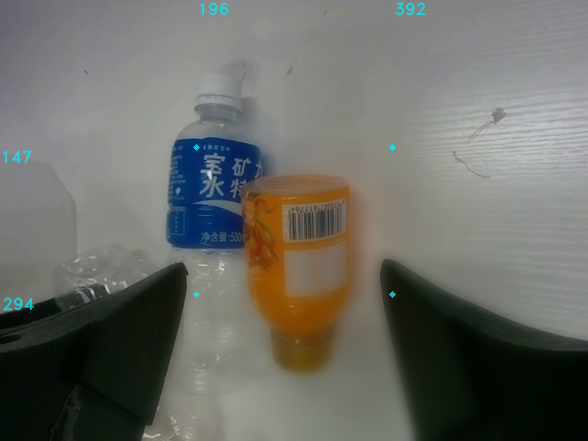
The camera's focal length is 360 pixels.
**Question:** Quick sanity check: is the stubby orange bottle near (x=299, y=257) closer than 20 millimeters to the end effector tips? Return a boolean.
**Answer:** False

